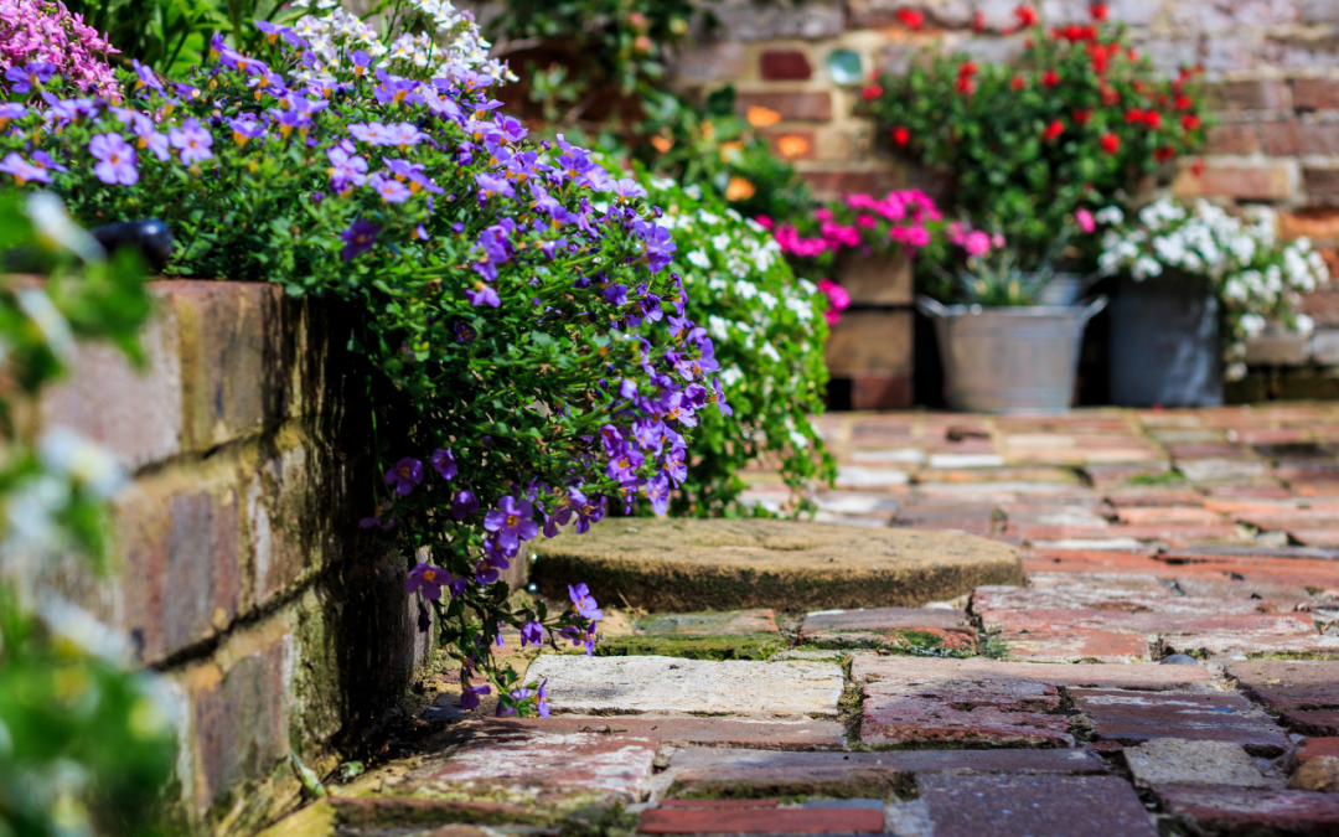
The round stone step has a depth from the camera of 1.88 metres.
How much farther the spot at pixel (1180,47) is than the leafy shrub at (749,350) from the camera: 1.34 metres.
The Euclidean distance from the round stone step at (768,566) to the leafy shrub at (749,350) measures 0.30 metres.
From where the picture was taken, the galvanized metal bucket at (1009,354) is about 3.27 metres away.
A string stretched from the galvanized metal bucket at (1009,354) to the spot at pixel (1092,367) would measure 0.32 metres.
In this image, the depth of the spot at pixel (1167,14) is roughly 3.43 metres.
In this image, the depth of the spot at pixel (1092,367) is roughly 3.52 metres.
